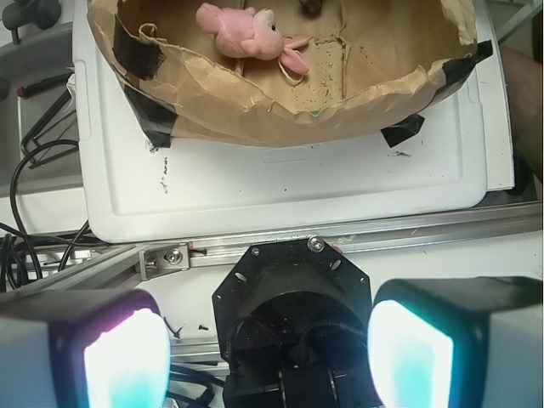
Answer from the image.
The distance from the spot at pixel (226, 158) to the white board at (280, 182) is 6 centimeters.
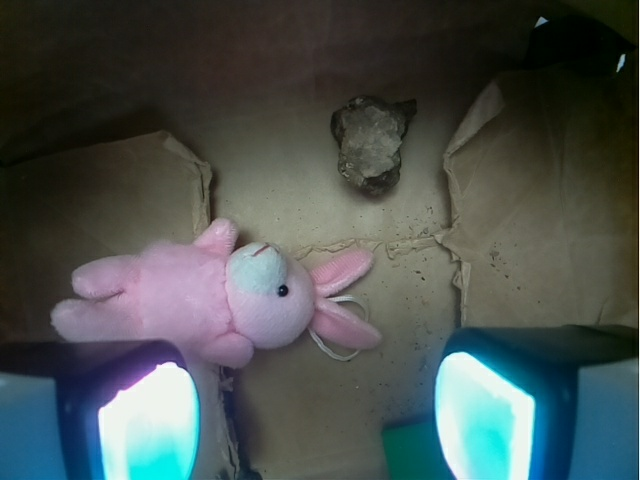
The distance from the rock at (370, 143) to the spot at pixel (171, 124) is 9 centimeters.
